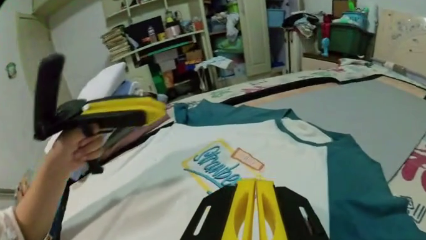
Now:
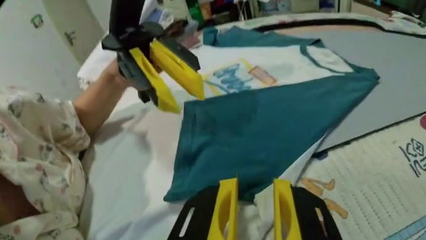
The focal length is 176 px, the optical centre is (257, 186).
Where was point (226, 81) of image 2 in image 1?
[210, 169]
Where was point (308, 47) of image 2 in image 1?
[283, 120]
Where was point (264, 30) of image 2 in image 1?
[234, 103]
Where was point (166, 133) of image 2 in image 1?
[156, 237]
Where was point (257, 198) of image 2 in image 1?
out of view
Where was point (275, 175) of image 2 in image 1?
out of view
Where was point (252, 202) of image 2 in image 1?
out of view
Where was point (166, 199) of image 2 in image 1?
out of view
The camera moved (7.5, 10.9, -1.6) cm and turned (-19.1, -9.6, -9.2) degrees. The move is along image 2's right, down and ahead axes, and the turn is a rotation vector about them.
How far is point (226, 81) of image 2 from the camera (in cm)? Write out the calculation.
In image 1: (210, 169)
Lens distortion: too large to triangulate
Depth ≈ 56.3 cm
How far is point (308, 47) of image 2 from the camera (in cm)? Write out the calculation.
In image 1: (283, 120)
Lens distortion: too large to triangulate
Depth ≈ 61.6 cm
